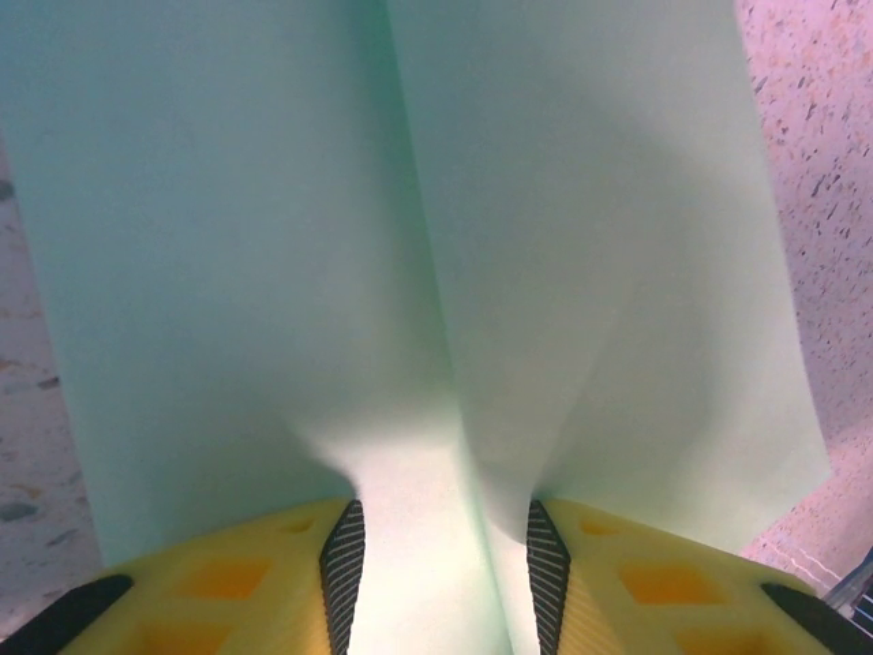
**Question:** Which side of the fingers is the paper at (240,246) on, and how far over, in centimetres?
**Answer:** Roughly 2.5 centimetres left.

